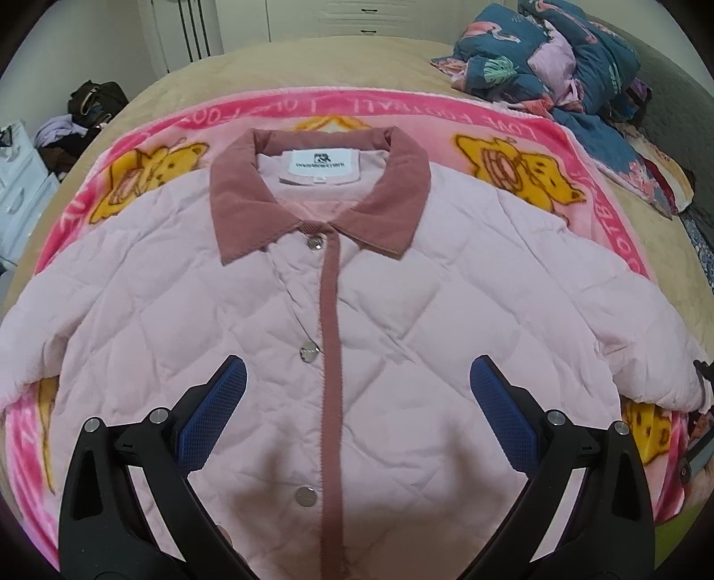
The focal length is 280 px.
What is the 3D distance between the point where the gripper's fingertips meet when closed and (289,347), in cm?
7.2

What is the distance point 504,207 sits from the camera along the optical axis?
251mm

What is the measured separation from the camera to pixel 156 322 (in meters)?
0.184

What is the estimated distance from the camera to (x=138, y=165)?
0.327 metres

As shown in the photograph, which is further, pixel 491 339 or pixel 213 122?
pixel 213 122

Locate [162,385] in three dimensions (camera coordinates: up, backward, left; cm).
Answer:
(-7.7, -15.9, 14.6)

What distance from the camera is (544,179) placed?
32.4cm

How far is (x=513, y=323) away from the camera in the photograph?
186 millimetres

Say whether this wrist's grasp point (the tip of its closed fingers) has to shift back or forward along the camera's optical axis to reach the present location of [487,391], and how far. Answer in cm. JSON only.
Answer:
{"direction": "back", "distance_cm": 3.9}

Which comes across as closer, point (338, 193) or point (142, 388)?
point (142, 388)

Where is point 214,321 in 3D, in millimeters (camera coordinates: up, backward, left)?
(-29, -190, 109)

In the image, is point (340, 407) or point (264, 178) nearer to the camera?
point (340, 407)

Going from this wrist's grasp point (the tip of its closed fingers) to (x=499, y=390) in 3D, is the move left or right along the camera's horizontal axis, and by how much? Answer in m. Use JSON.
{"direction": "right", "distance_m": 0.051}

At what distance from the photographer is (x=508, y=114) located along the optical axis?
453 millimetres

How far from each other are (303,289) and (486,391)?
0.491 ft

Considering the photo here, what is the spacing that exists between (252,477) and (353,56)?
1.040 meters

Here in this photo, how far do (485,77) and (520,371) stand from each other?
652 mm

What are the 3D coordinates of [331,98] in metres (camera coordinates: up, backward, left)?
(0.334, -0.412, 0.045)

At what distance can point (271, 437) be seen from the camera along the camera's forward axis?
15.0 centimetres

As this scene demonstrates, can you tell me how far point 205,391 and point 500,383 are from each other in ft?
0.343

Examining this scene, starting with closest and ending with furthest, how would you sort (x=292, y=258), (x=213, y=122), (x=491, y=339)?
(x=491, y=339), (x=292, y=258), (x=213, y=122)

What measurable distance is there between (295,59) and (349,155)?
731 millimetres

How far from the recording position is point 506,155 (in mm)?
350

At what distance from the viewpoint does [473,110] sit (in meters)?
0.436

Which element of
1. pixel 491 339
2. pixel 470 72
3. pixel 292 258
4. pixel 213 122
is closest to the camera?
pixel 491 339

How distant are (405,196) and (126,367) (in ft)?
0.955

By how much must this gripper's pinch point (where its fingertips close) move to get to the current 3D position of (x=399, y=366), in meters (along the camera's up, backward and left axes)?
(-0.021, -0.047, -0.029)
